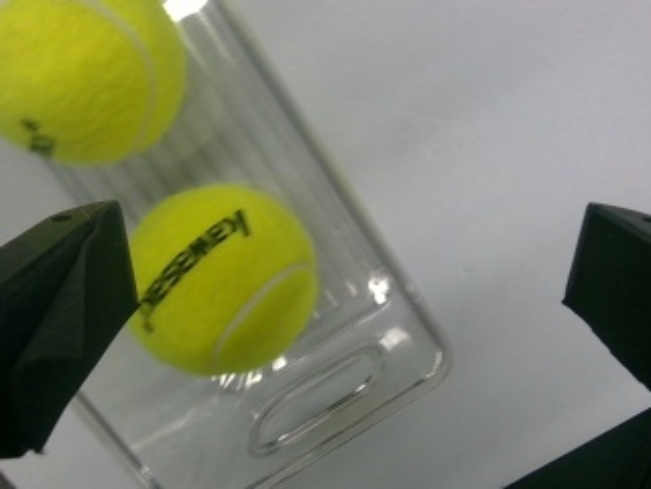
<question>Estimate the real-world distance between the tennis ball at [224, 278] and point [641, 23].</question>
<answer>My estimate is 0.200m.</answer>
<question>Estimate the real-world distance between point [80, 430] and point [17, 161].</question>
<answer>My estimate is 0.124m.</answer>
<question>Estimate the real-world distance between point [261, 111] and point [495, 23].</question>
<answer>My estimate is 0.103m.</answer>
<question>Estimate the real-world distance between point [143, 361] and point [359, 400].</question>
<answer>My estimate is 0.102m.</answer>
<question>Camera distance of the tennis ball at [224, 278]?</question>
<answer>Approximately 0.136m.</answer>
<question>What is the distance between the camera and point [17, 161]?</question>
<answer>I'd say 0.183m.</answer>
